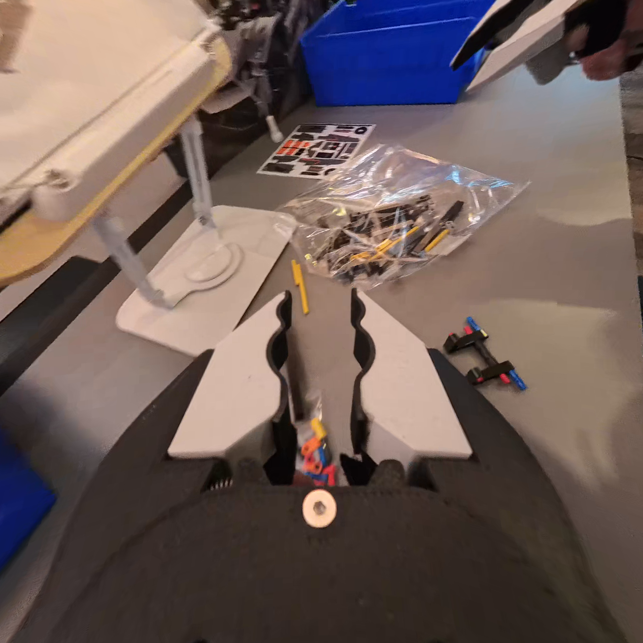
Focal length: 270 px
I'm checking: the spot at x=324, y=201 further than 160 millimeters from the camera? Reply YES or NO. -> YES
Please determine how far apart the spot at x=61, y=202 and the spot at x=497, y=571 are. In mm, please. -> 231 millimeters
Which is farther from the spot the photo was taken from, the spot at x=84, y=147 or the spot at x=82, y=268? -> the spot at x=82, y=268
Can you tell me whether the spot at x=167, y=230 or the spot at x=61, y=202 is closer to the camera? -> the spot at x=61, y=202
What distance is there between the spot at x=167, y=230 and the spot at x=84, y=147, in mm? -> 277 millimeters
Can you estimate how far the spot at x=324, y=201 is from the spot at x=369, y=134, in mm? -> 187 millimeters
